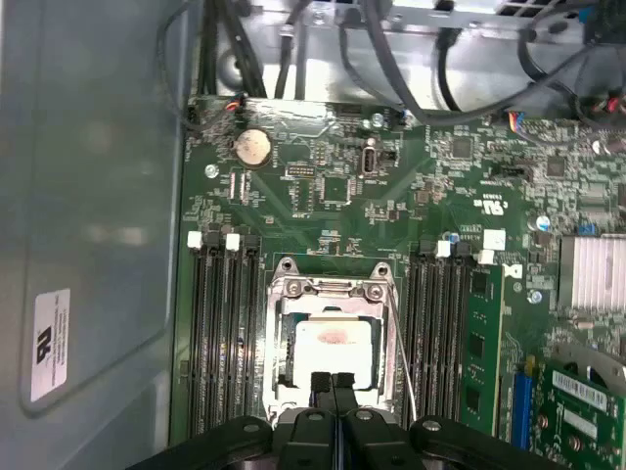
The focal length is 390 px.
Find the distance between the case walls located at (88,215) and the camera. Use centimetres.
Answer:
13
the thin metal locking lever located at (403,352) further than 13 centimeters from cam
Answer:
yes
closest to cam between point (88,254) and point (489,305)?
Answer:
point (88,254)
please estimate depth for the cpu cover located at (332,290)
Use centimetres.
Answer:
22
So how far is the case walls located at (88,215) from point (426,49) (centimetres)?
Answer:
22
How far back from the lens is point (226,359) (centimetres)?
Answer:
22
